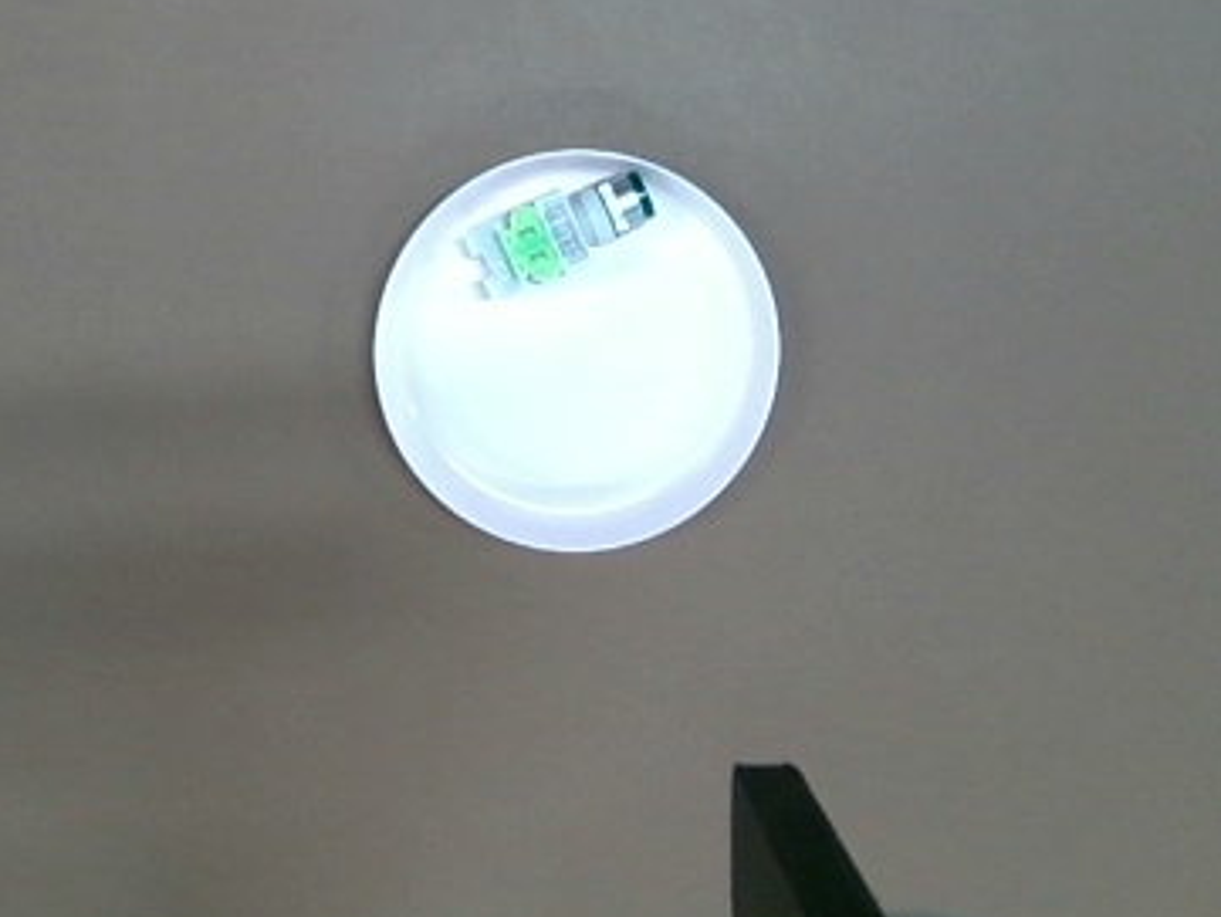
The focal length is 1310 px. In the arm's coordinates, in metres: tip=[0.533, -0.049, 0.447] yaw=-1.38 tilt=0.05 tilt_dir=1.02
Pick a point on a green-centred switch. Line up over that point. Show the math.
Green-centred switch: pixel (553, 238)
Going straight down, the gripper lands at: (435, 363)
Offset right in the image ≈ 0.053 m
Offset up in the image ≈ 0.058 m
Image right, in the arm's axes = (cos(yaw), sin(yaw)) = (cos(-1.38), sin(-1.38)) = (0.190, -0.982)
Image up, in the arm's axes = (-sin(yaw), cos(yaw)) = (0.982, 0.190)
Move = offset right × image right + offset up × image up = 0.053 × (0.190, -0.982) + 0.058 × (0.982, 0.190) = (0.067, -0.041) m
Target = tip + move = (0.533, -0.049) + (0.067, -0.041) = (0.600, -0.090) m
Distance to move = √(0.067² + (-0.041)²) = 0.079 m
Already lined up (within 0.02 m)? 0.079 ≥ 0.02, so no
